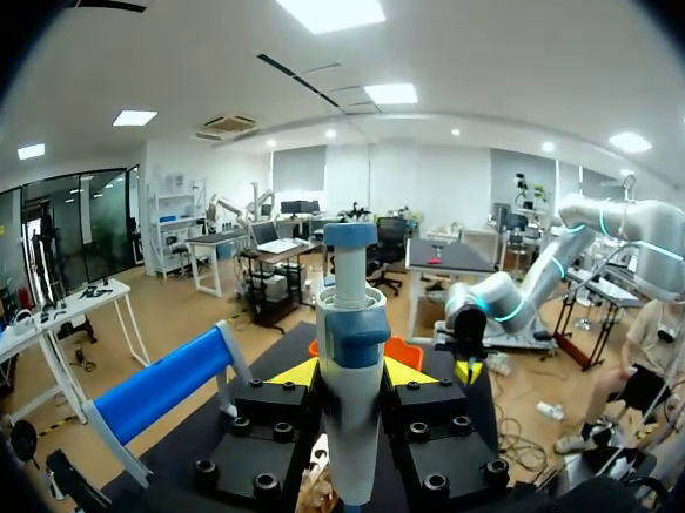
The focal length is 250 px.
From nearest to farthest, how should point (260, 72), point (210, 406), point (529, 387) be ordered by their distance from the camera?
point (210, 406)
point (529, 387)
point (260, 72)

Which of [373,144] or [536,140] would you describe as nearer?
[536,140]

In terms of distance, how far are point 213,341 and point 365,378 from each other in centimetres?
36.5

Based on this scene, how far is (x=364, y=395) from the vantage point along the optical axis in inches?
3.27

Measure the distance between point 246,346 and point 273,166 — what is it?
536.6cm

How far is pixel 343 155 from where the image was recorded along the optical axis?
213.94 inches

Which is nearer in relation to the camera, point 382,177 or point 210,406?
point 210,406

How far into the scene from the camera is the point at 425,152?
469.2cm

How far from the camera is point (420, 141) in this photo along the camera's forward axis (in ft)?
15.346

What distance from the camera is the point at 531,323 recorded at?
75.06 inches

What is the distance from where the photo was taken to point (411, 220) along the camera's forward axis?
4198mm

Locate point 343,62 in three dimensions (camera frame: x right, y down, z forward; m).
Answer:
(-0.006, -1.925, 1.922)

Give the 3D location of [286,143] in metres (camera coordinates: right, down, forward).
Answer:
(-1.299, -2.592, 5.215)

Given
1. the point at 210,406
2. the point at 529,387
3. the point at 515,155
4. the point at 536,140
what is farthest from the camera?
the point at 515,155

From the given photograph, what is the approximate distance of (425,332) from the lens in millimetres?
2212

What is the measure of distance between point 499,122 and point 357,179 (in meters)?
3.351

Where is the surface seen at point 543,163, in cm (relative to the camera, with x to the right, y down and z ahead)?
(430.9, -208.4, 382.0)

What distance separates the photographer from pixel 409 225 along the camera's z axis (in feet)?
12.864

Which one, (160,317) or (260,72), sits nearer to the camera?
(260,72)

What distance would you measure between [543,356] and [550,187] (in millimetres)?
4290

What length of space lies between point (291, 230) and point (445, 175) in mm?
3593

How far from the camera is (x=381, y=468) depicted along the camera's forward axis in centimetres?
34.3

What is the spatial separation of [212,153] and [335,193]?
3.010 m
